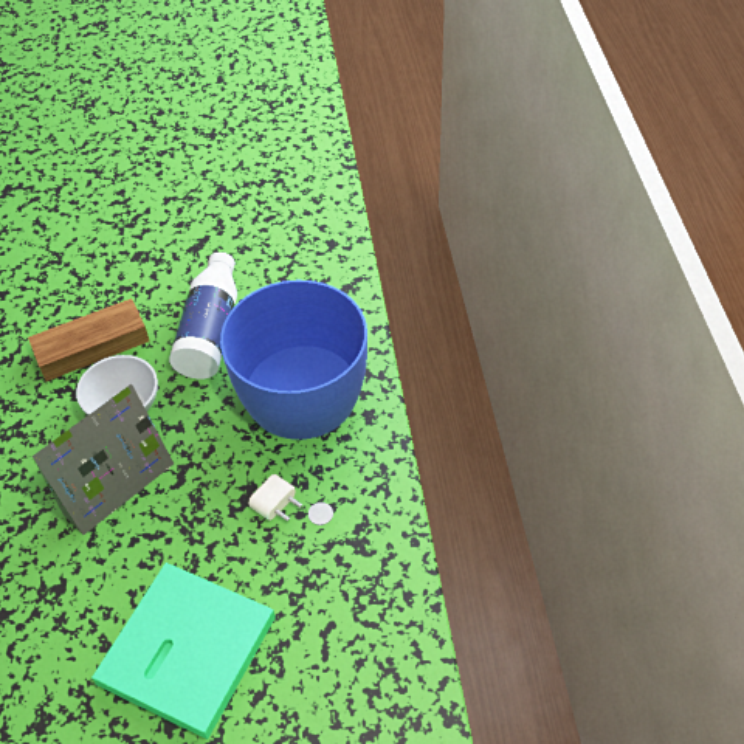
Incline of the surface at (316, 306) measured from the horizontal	86 deg
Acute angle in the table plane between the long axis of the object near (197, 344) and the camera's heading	9 deg
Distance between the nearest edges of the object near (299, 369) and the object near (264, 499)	0.048 m
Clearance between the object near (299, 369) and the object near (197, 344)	0.024 m
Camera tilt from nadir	38 deg
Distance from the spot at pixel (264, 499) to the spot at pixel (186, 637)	0.155 m
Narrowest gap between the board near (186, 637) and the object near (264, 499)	0.086 m
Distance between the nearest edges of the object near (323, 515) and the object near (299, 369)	0.076 m
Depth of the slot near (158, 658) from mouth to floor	0.009 m
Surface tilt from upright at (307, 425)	11 deg
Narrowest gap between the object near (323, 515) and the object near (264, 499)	0.009 m
